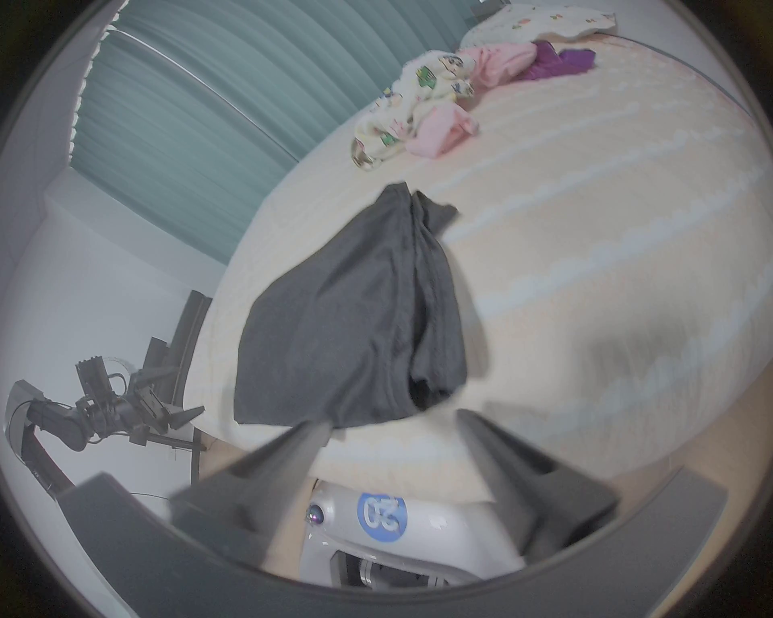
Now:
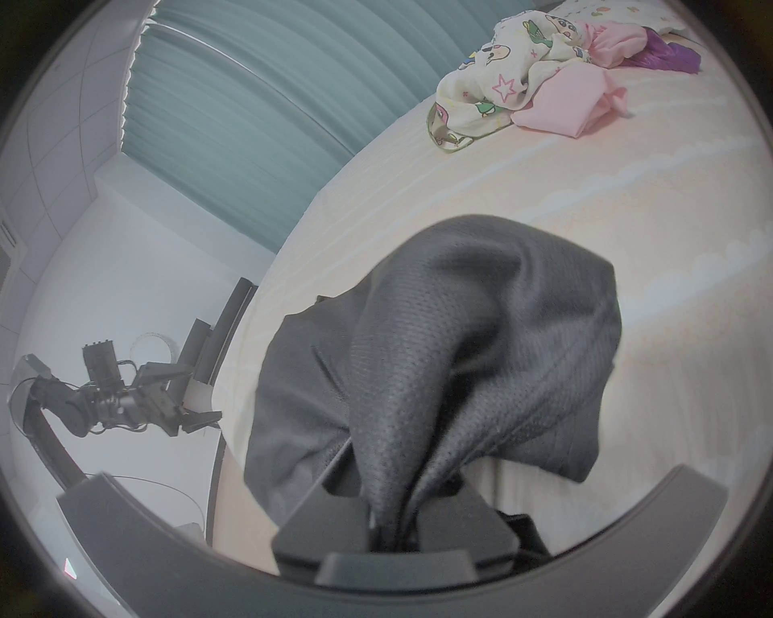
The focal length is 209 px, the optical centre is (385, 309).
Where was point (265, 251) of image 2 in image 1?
[213, 262]
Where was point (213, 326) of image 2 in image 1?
[169, 343]
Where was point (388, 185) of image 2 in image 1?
[326, 195]
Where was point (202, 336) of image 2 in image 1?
[160, 354]
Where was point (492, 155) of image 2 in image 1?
[389, 173]
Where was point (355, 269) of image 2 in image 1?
[305, 257]
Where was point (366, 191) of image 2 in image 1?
[310, 199]
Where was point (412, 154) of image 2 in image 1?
[344, 169]
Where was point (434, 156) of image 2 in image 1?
[358, 173]
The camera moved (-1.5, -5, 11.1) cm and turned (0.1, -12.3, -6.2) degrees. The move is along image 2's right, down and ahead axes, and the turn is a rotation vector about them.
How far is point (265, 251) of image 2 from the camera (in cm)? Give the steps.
Same point in image 1: (213, 262)
Lens distortion: too large to triangulate
Depth by eye ≈ 224.5 cm
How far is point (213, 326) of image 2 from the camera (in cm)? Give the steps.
Same point in image 1: (169, 343)
Lens distortion: too large to triangulate
Depth by eye ≈ 184.0 cm
